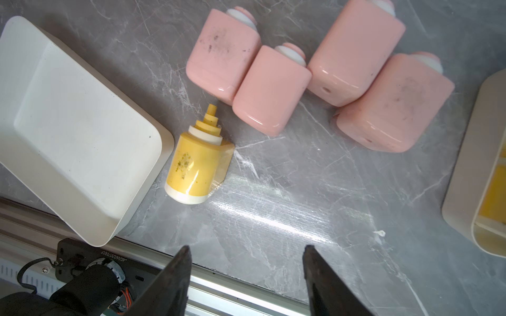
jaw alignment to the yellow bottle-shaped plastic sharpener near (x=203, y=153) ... 4.3 cm left, then 1.5 cm up.
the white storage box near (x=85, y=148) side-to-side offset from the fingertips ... 25.7 cm left.
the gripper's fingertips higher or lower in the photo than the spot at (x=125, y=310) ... Higher.
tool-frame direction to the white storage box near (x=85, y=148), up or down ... Down.
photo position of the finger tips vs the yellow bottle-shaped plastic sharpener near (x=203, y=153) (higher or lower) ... Lower.
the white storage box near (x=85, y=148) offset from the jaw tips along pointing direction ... 18.8 cm.
